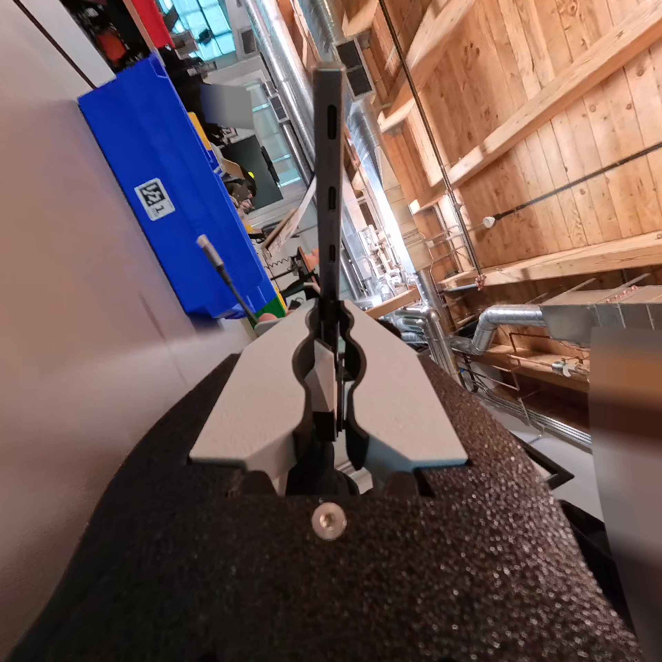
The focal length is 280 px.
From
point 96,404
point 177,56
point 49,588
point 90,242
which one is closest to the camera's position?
point 49,588

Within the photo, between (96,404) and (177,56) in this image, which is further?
(177,56)

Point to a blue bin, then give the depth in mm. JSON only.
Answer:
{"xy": [172, 186], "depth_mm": 319}

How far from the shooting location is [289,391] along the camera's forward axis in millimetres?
82

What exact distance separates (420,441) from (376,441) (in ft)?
0.035

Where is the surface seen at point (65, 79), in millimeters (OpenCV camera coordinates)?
(-297, -282, 311)

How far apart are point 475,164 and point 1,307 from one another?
3.452m

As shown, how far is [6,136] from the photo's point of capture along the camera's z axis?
7.03 inches

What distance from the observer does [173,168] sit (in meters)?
0.317

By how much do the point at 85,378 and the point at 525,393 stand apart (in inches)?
173.97

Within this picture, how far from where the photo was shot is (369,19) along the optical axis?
143.53 inches

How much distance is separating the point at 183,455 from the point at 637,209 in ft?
10.422

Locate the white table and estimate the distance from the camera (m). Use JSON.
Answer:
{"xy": [53, 286], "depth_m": 0.160}

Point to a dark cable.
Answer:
(209,250)

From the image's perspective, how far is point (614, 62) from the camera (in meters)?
1.671

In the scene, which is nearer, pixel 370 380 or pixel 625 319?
pixel 370 380

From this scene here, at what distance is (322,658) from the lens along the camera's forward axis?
3.7cm

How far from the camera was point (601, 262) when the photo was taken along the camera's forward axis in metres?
2.088

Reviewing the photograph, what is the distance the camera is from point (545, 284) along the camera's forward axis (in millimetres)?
3042

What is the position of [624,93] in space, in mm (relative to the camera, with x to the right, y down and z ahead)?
(1951, -1582, 1848)

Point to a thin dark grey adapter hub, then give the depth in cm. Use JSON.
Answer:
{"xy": [329, 172], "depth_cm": 8.9}
